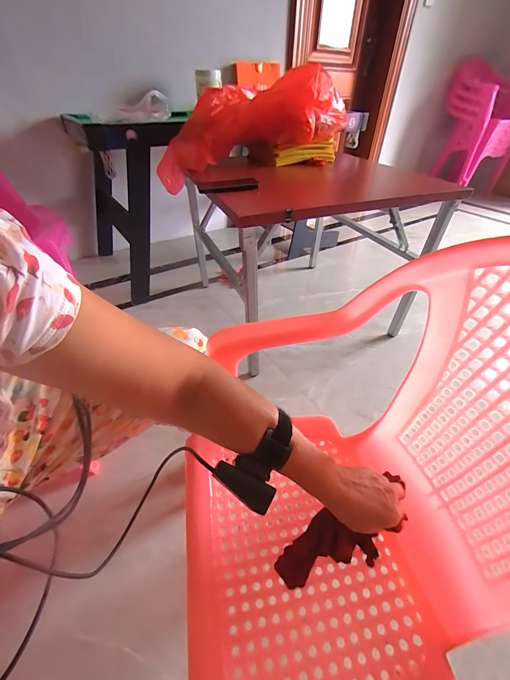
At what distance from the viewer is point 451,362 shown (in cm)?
34.2

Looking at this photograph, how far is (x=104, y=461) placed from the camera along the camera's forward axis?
0.752 m

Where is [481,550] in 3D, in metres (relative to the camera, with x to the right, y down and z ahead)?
(0.251, 0.234, 0.316)

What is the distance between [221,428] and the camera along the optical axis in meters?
0.299

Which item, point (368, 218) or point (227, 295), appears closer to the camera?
point (227, 295)

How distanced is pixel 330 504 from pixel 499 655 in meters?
0.520

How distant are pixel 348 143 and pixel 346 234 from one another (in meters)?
0.540

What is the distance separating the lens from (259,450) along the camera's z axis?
1.013 ft

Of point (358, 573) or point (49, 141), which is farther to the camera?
point (49, 141)

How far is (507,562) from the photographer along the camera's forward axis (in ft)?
0.940

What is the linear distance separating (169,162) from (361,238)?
124.1 cm

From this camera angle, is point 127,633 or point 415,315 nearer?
point 127,633

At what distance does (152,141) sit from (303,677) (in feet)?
4.148

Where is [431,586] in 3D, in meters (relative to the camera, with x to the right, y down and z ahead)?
(0.207, 0.289, 0.335)

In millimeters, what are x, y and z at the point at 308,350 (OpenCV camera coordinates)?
(200, 41, 1066)

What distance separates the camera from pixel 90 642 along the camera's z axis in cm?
50.7

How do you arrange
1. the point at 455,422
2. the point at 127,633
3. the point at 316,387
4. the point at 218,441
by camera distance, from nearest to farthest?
the point at 218,441 < the point at 455,422 < the point at 127,633 < the point at 316,387

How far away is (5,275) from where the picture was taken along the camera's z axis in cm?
15.8

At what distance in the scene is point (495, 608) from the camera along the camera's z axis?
0.939ft

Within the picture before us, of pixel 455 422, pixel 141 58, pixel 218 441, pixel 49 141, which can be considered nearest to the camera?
pixel 218 441

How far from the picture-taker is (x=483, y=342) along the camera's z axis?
1.039 ft

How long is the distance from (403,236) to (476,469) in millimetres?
862

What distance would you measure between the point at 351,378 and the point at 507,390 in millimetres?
677
